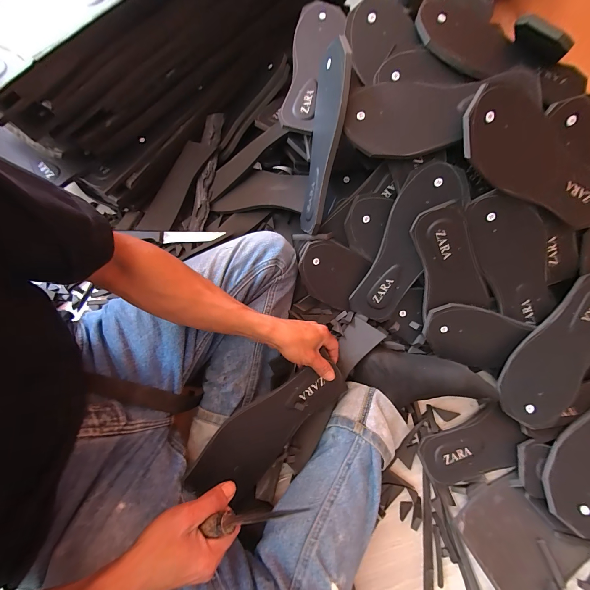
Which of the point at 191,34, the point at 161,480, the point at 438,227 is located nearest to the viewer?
the point at 161,480

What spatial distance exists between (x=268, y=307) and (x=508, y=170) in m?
0.386

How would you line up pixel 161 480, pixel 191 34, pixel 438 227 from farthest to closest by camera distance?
1. pixel 191 34
2. pixel 438 227
3. pixel 161 480

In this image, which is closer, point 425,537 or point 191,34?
point 425,537

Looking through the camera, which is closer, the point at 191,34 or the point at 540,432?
the point at 540,432

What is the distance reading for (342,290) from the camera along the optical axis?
18.73 inches

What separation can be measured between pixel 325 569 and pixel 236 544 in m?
0.111

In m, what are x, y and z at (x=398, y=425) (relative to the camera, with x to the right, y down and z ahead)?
(0.162, 0.204, 0.426)

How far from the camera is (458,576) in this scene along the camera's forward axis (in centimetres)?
40.3

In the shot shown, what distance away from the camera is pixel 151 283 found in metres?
0.323

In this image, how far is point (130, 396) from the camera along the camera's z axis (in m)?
0.362

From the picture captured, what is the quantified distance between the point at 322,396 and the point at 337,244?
0.802ft

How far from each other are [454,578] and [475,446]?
0.610 feet

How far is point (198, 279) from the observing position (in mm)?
350

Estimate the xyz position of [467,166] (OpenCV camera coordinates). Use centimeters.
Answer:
(25.3, -19.0, 40.1)

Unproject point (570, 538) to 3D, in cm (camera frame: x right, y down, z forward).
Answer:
(41.5, 36.6, 41.0)

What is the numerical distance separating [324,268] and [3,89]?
49.6 centimetres

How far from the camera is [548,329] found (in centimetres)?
42.6

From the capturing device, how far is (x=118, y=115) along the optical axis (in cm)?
47.3

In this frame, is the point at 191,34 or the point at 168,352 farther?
the point at 191,34

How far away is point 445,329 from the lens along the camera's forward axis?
450 mm

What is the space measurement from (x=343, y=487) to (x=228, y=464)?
0.158 m

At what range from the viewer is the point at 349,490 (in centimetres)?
36.2
